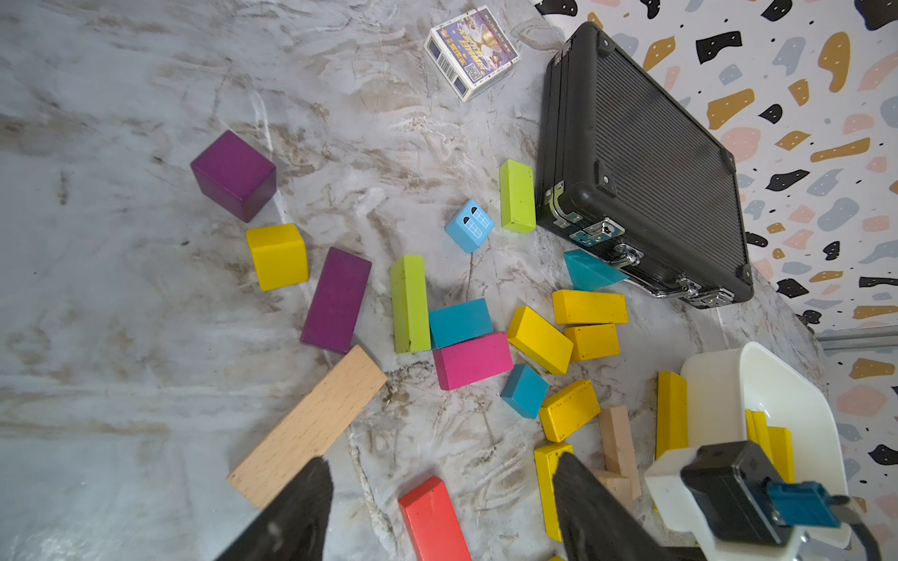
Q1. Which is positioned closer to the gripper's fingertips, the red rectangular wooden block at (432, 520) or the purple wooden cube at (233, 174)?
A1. red rectangular wooden block

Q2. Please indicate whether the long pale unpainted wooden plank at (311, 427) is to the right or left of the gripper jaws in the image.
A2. left

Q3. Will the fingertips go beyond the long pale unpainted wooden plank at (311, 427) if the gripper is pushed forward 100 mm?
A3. Yep

